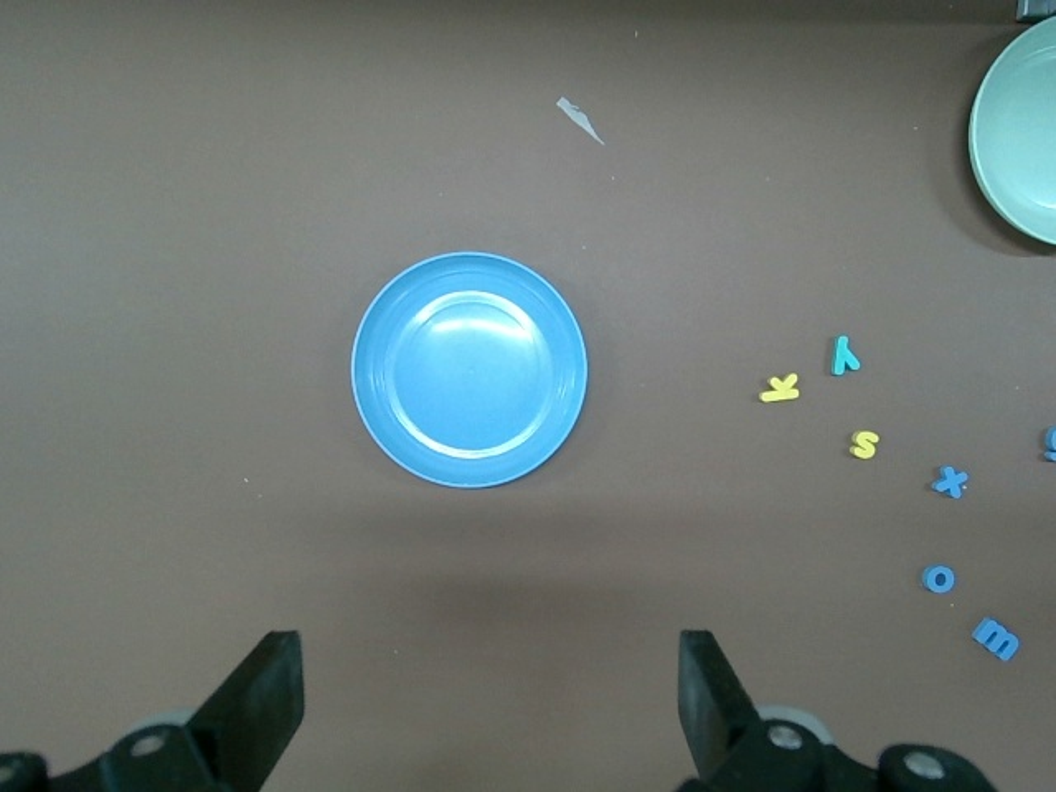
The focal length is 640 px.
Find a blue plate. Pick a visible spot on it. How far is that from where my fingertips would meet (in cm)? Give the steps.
Where the fingertips would meet: pixel (493, 645), depth ≈ 16.4 cm
Blue plate: pixel (467, 350), depth ≈ 55.5 cm
Forward = object depth − fingertip depth = 55.5 − 16.4 = 39.1 cm
Right of the fingertips ≈ -4.6 cm
Down from the fingertips ≈ -10.8 cm
Distance = √(forward² + right² + down²) = √(39.1² + (-4.6)² + (-10.8)²) = 40.8 cm
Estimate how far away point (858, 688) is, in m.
0.58
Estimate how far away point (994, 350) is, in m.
0.57
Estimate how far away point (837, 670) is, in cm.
58.0
